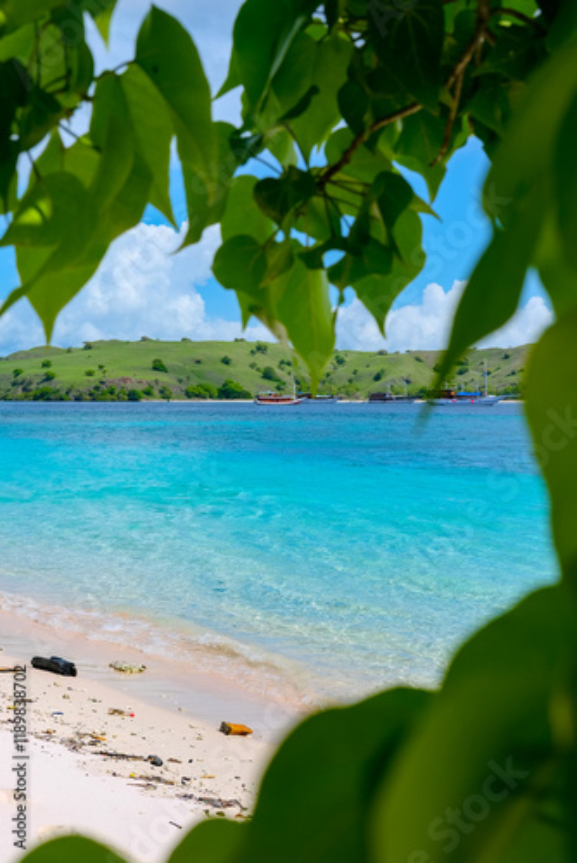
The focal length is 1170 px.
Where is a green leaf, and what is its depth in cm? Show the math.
Location: (185, 113)
Edge pixels: (159, 9), (211, 223)
Size in pixels = √((211 - 159)² + (223 - 9)²) = 220 px
True size ≈ 11.3 cm
Distance = focal length · true size / size in pixels = 1170 · 11.3 / 220 = 60.1 cm
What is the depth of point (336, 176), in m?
0.821
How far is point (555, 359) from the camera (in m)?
0.377
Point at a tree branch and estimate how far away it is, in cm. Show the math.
Location: (363, 138)
Edge pixels: (318, 182), (418, 102)
Size in pixels = √((418 - 318)² + (182 - 102)²) = 128 px
True size ≈ 8.5 cm
Distance = focal length · true size / size in pixels = 1170 · 8.5 / 128 = 77.7 cm
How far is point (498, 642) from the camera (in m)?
0.378
